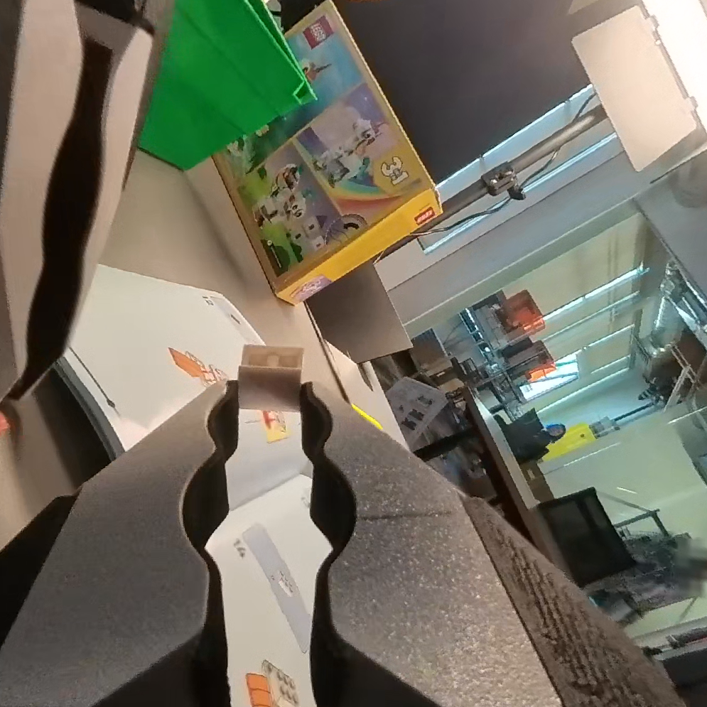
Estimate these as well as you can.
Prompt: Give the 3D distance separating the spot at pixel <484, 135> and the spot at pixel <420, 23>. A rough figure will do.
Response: About 59 centimetres.

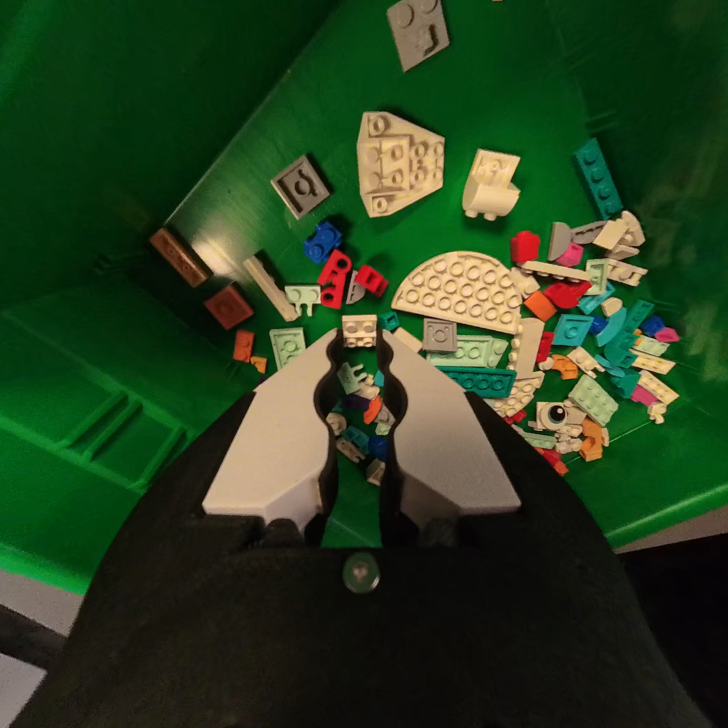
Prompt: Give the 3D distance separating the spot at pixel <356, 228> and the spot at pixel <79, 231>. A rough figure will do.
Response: About 9 centimetres.

